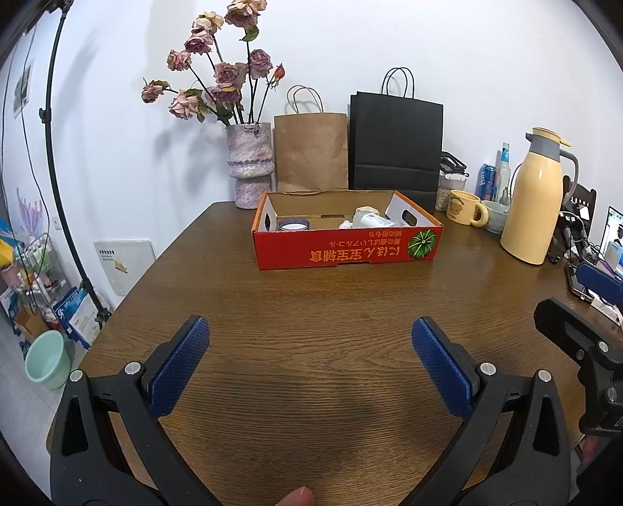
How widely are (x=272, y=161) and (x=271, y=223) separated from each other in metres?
0.225

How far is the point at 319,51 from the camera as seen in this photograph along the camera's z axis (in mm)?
527

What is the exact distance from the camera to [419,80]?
55.3cm

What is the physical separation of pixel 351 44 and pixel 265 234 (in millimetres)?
624

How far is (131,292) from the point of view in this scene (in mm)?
323

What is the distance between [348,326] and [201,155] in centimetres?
68.8

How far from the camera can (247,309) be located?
12.12 inches

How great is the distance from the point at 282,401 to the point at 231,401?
49 mm

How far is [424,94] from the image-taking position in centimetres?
57.6

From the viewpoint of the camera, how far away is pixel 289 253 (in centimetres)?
37.6

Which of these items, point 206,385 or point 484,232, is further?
point 484,232

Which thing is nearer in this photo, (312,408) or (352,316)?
(312,408)

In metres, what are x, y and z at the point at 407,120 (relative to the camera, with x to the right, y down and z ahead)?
(0.258, -0.331, 0.531)

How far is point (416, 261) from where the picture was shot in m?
0.410

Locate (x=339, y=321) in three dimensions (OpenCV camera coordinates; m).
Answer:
(0.037, 0.094, 0.290)

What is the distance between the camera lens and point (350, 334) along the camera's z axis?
0.269 meters

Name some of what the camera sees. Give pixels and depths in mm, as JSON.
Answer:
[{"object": "brown wooden table", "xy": [311, 311], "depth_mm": 307}]

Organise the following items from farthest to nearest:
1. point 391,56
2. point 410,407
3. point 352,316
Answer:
1. point 391,56
2. point 352,316
3. point 410,407
